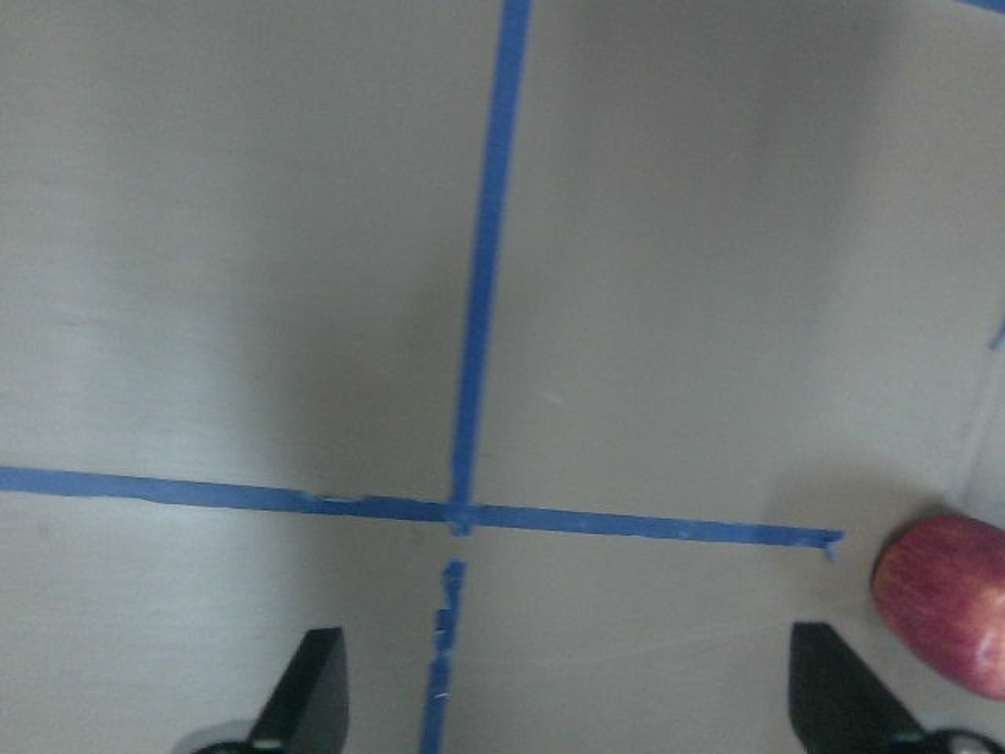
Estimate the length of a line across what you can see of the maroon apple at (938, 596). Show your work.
Actual size ≈ 6.9 cm
Opposite edges: (938, 516), (938, 671)
Size in the image = 671 − 516 = 155 px
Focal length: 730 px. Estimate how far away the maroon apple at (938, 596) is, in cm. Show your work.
Depth = focal length × actual size / size in the image = 730 × 6.9 / 155 = 32.5 cm
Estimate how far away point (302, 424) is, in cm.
28.6
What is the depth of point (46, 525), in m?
0.279
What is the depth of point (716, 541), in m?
0.334
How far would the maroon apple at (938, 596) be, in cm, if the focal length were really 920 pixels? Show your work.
Depth = focal length × actual size / size in the image = 920 × 6.9 / 155 = 41.0 cm
